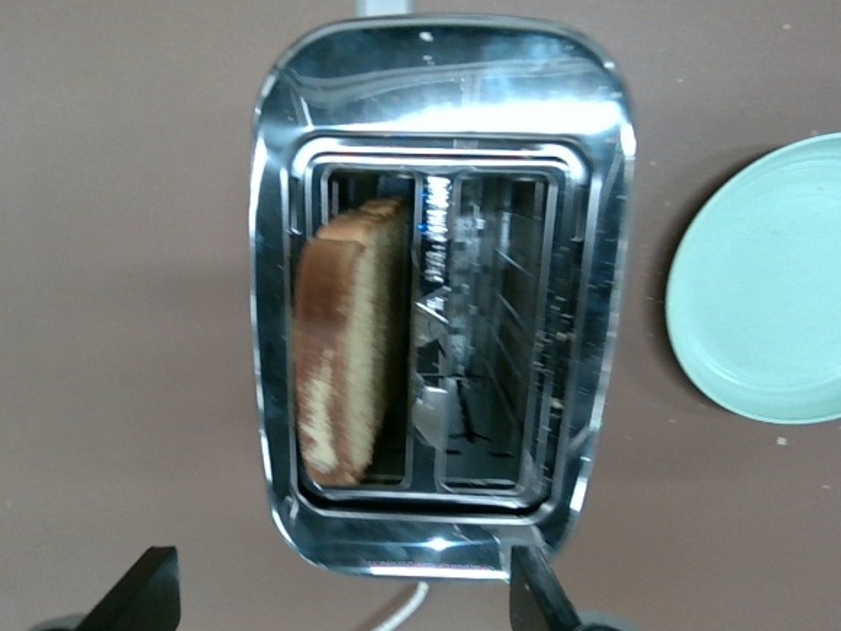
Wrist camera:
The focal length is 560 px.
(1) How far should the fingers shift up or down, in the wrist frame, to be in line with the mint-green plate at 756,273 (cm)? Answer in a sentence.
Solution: The TCP, moving up or down in the tool frame to center on the mint-green plate at 756,273, needs to go 9.3 centimetres up.
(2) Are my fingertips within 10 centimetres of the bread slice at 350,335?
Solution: yep
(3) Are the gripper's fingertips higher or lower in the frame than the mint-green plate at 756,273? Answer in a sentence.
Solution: The gripper's fingertips are lower in the frame.
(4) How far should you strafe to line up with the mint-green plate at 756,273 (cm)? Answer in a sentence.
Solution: Lining my fingers up with the mint-green plate at 756,273 takes a sideways move of 27.4 centimetres to the right.
